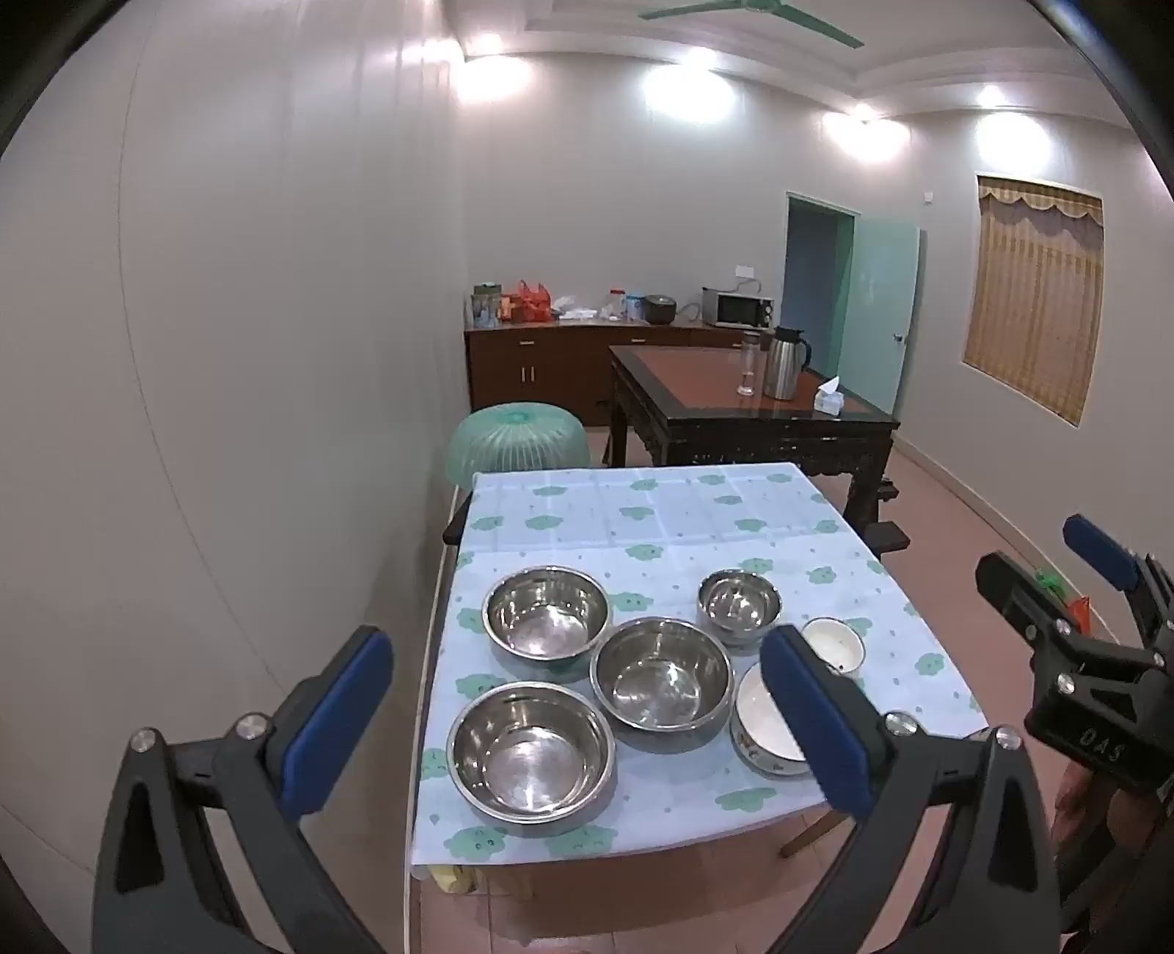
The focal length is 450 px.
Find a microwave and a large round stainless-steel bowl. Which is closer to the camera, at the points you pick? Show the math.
Microwave: pixel (723, 310), depth ≈ 295.2 cm
Large round stainless-steel bowl: pixel (544, 614), depth ≈ 65.9 cm
Depths: 65.9 < 295.2
Closer to the camera: large round stainless-steel bowl
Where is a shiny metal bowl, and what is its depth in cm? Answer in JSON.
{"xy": [739, 604], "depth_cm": 62.5}
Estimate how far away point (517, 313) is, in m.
2.966
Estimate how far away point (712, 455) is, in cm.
132.3
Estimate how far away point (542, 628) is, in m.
0.636
